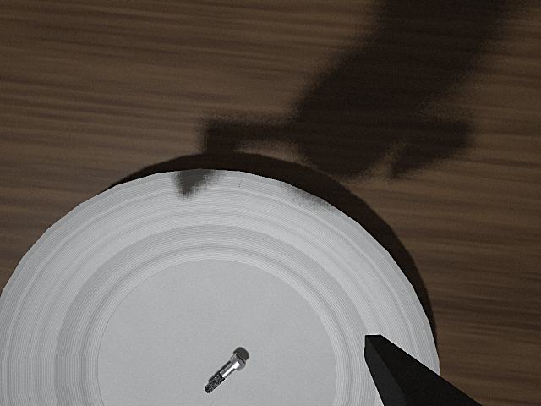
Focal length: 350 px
Between the bolt at (226, 371) and point (144, 203), what's the distance? Give it in inches. Digits only.
4.3
Measure the straight-line distance from the plate at (203, 299) to point (105, 6). Give it in inches. Digits only.
7.0
Could you check if the plate at (203, 299) is closer to the camera than 10 inches? (Y/N)
Y.
Find the real distance, not the image one, between point (170, 63) and point (265, 187). Give it in inches. Digits only.
3.6
